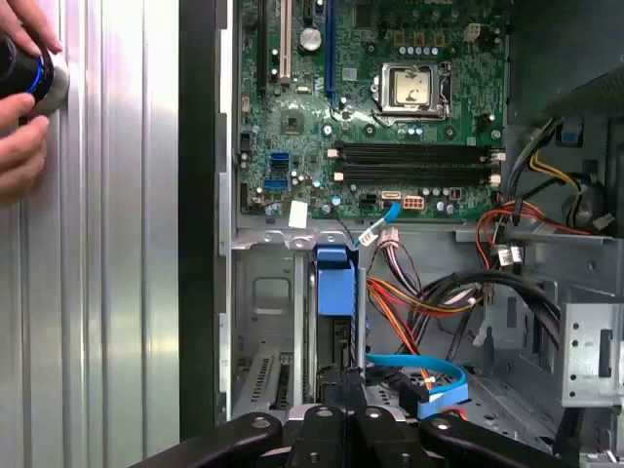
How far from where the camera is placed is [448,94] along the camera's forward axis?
0.353 meters

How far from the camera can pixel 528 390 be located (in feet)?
1.025

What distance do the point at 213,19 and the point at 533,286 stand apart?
0.269 metres

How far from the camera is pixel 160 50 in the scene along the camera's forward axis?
0.367m

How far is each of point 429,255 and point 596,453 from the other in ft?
0.622

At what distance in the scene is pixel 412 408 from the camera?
18.3cm

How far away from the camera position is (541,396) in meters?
0.294

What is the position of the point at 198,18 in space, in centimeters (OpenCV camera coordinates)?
(-5.9, -11.5, 19.8)

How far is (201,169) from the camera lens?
0.659 feet

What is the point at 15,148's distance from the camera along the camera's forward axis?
31.4cm

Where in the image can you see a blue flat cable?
[442,366]

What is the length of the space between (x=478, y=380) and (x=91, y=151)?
16.83 inches

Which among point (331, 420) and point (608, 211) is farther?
point (608, 211)

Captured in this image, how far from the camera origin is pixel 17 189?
1.112 feet

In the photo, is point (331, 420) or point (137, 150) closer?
point (331, 420)

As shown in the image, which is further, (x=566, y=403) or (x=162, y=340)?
(x=162, y=340)

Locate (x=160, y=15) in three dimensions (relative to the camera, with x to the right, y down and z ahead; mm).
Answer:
(-145, -214, 366)

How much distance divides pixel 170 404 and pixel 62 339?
0.406 feet
